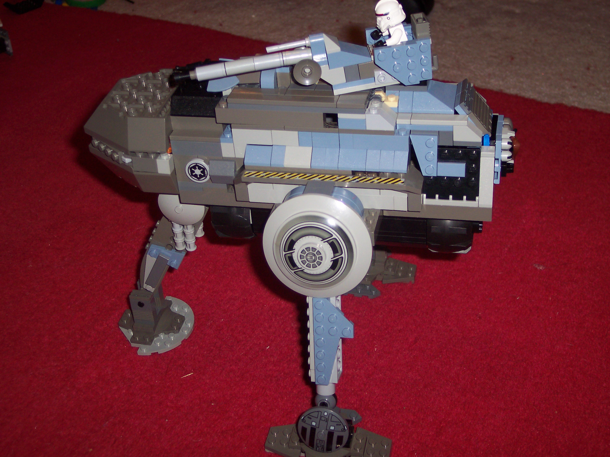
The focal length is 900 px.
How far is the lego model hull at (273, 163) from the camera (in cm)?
56.6
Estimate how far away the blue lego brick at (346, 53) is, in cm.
51.3
